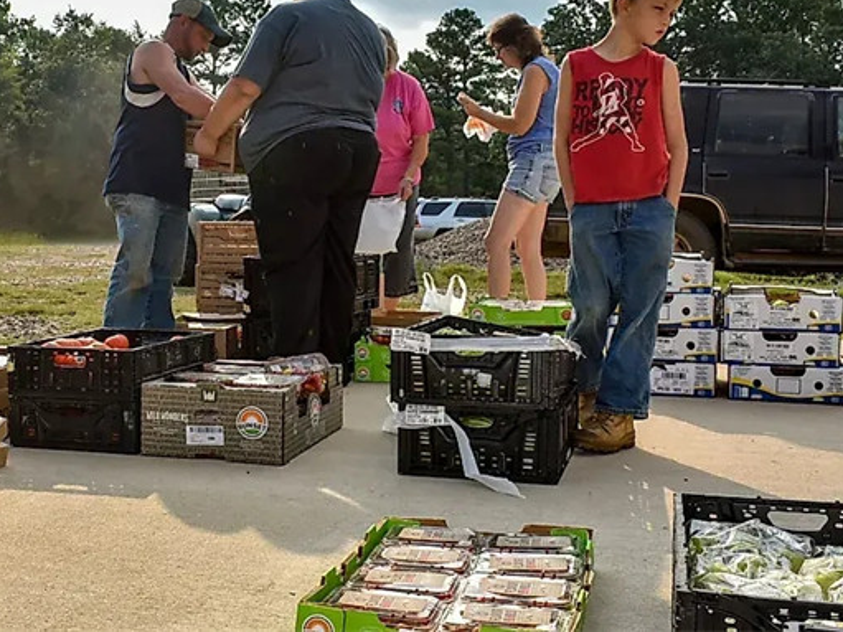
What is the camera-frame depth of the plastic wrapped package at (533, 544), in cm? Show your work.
Opposite edges: (490, 543), (574, 543)
Actual size parallel to the image plane ≈ 21.9 cm
Apparent size = 574 - 490 = 84 px
Focal length ≈ 1220 px
Depth = focal length × actual size / apparent size = 1220 × 21.9 / 84 = 318.1 cm
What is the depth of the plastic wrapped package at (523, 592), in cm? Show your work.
Opposite edges: (463, 586), (573, 594)
Actual size parallel to the image plane ≈ 25.6 cm
Apparent size = √((573 - 463)² + (594 - 586)²) = 110 px
Depth = focal length × actual size / apparent size = 1220 × 25.6 / 110 = 283.9 cm
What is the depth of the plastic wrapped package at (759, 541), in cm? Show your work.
Opposite edges: (690, 534), (814, 549)
Actual size parallel to the image plane ≈ 29.9 cm
Apparent size = √((814 - 690)² + (549 - 534)²) = 125 px
Depth = focal length × actual size / apparent size = 1220 × 29.9 / 125 = 291.8 cm
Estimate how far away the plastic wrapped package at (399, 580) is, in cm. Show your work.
Opposite edges: (357, 574), (456, 586)
Actual size parallel to the image plane ≈ 23.7 cm
Apparent size = √((456 - 357)² + (586 - 574)²) = 100 px
Depth = focal length × actual size / apparent size = 1220 × 23.7 / 100 = 289.1 cm
